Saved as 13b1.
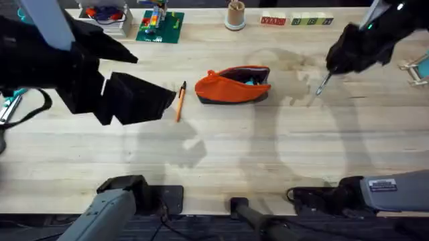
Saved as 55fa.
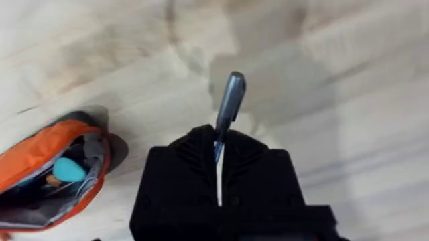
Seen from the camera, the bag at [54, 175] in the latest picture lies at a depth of 317 millimetres.
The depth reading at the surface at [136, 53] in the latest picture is 282 millimetres.
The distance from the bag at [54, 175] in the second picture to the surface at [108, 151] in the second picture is 79 millimetres.
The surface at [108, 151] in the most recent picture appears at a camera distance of 311 millimetres.
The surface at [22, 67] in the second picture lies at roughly 297 millimetres from the camera.
